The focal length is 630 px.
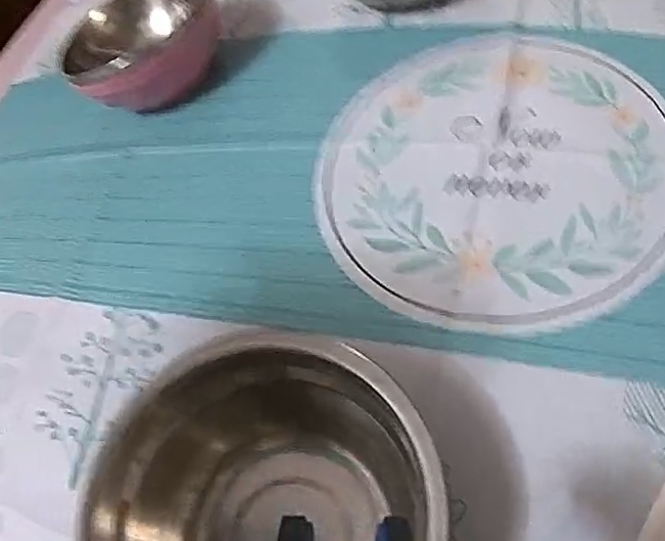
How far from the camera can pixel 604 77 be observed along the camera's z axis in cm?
32.8

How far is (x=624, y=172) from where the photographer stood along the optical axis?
11.44 inches

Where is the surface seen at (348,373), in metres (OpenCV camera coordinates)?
(0.006, 0.038, 0.227)

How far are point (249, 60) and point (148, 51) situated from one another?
8.3 centimetres

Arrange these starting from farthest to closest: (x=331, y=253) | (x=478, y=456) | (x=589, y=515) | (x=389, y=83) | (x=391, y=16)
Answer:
(x=391, y=16) → (x=389, y=83) → (x=331, y=253) → (x=478, y=456) → (x=589, y=515)

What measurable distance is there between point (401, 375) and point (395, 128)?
0.151 m

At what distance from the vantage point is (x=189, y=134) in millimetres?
409

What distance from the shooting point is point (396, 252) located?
307mm

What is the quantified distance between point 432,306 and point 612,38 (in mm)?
214

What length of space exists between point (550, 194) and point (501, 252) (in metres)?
0.042

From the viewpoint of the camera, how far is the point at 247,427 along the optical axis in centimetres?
26.4

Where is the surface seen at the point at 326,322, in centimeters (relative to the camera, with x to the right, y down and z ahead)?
(-0.3, 2.5, 29.9)

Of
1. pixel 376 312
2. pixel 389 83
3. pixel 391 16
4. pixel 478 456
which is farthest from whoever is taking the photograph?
pixel 391 16

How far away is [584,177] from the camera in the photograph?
29.6 centimetres

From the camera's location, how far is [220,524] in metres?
0.259

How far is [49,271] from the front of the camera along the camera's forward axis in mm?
390

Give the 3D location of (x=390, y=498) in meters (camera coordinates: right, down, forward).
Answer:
(0.024, 0.092, 0.242)

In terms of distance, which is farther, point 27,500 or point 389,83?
point 389,83

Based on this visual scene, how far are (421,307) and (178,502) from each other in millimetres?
142

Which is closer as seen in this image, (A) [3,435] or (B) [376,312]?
(B) [376,312]

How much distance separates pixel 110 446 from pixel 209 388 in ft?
0.160

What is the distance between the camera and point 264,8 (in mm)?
468

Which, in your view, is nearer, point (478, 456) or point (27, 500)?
point (478, 456)
